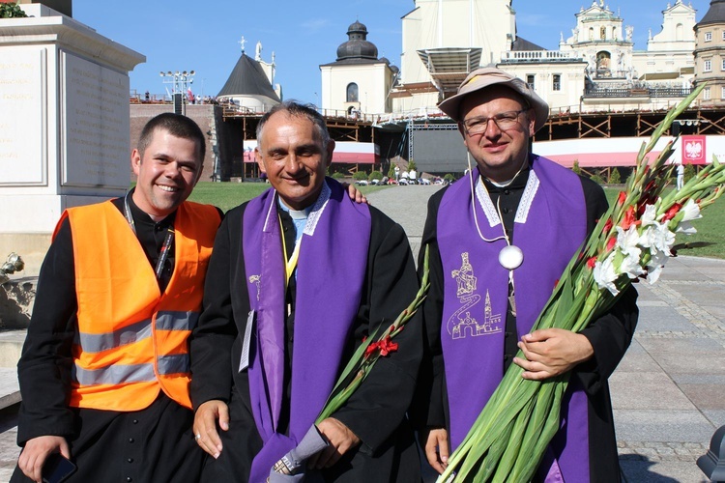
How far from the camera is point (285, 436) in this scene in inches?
106

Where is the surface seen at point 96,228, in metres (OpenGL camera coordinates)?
(-1.13, 0.06, -2.99)

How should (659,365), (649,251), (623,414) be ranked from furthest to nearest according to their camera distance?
(659,365) → (623,414) → (649,251)

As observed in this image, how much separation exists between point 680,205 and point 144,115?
55567mm

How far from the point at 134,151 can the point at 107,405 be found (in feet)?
3.74

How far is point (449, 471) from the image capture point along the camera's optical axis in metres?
2.49

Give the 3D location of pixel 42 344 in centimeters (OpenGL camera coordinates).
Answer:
(-130, -42, -286)

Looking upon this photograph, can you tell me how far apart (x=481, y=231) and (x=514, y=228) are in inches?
5.1

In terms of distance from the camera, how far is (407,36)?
227 ft

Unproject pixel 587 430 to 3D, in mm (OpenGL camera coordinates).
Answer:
(815, -686, -2555)

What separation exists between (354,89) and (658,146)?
46459 millimetres

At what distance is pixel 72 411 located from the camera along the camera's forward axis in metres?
2.85

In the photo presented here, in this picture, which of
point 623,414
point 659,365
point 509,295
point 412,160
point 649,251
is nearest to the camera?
point 649,251

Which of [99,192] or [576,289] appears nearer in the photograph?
[576,289]

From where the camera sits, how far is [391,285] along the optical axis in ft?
9.53

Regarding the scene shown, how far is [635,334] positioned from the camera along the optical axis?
8.05 metres

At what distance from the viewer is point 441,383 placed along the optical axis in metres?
2.86

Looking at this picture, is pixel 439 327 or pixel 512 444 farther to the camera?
pixel 439 327

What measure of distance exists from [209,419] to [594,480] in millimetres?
1473

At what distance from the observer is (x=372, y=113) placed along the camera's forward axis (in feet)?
241

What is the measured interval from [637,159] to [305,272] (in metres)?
1.33

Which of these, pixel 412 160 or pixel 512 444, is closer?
pixel 512 444

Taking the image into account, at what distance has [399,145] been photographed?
62969 mm
